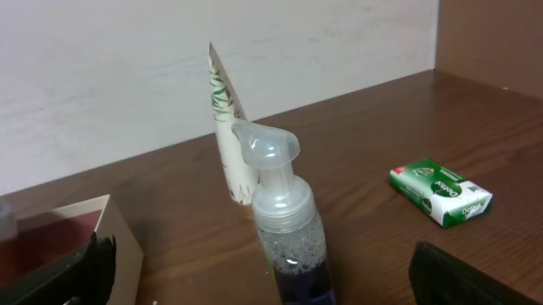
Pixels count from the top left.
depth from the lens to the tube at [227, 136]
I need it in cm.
31.7

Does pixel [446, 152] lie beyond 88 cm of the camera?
no

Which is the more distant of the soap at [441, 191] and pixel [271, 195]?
soap at [441, 191]

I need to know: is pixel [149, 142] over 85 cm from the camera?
no

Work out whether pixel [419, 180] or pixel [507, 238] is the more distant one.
pixel [419, 180]

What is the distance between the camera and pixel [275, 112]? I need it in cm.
65.0

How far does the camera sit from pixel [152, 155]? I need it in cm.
59.0

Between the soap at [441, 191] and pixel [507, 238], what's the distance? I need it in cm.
6.6

